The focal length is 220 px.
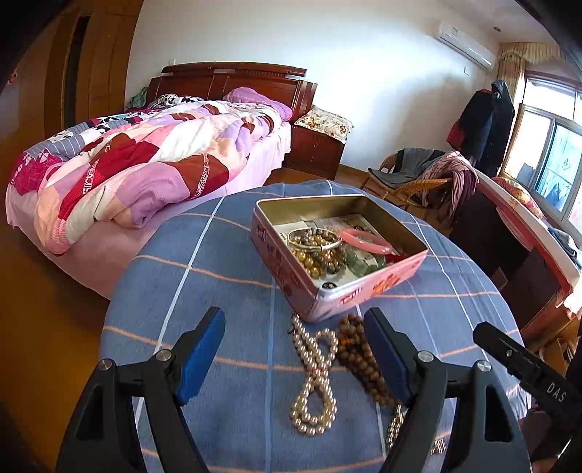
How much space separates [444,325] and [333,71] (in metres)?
2.511

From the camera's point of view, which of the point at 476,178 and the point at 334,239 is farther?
the point at 476,178

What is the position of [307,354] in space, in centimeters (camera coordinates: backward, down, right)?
(-17.0, 8.5, 1.2)

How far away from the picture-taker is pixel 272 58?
1.735m

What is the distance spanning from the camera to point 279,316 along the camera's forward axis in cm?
20.3

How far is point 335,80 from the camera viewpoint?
182.3cm

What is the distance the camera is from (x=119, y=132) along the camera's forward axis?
58.8 cm

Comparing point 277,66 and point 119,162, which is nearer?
point 119,162

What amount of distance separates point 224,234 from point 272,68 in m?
2.363

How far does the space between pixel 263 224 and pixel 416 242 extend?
21.2 centimetres

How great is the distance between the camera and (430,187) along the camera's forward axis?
99.7 cm

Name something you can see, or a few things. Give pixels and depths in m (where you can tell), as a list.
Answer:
- wicker chair [418, 182]: 0.991 m
- open pink tin [327, 291]: 0.177 m
- pink bangle [367, 240]
- pearl necklace [315, 378]
- bed [146, 164]: 0.469 m
- silver bangle [315, 242]

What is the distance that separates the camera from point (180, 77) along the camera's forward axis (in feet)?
5.775

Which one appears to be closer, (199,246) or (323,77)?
(199,246)

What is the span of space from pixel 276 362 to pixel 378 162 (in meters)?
2.613

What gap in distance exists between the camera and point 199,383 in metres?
0.071

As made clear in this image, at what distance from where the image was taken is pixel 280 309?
0.211m

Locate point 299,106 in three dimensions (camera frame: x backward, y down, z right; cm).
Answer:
(-186.4, -141.5, 5.8)
